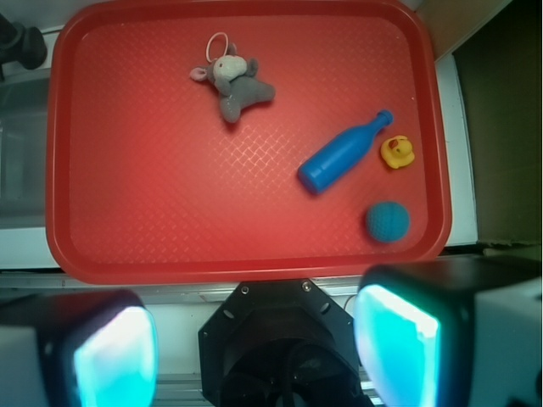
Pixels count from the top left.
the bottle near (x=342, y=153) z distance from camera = 272 millimetres
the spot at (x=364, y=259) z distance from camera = 280 millimetres
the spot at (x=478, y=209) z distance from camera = 300 millimetres
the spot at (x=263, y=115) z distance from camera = 295 millimetres
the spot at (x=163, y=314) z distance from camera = 287 millimetres
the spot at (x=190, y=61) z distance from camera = 298 millimetres
